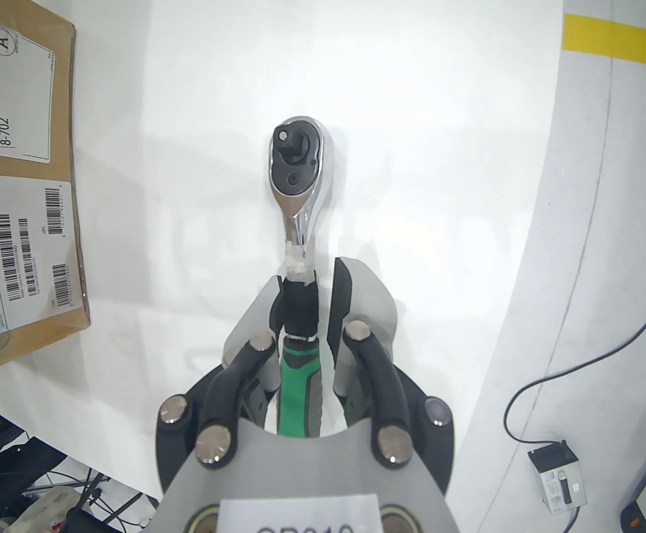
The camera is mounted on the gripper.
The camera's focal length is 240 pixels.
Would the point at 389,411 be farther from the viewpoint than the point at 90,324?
No.

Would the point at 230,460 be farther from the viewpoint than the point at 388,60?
No.

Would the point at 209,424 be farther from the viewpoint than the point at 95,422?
No.

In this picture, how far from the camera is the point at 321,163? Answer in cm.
11.6cm.

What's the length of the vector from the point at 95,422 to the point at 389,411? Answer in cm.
32.9cm.

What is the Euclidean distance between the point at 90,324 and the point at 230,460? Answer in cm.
23.7cm.

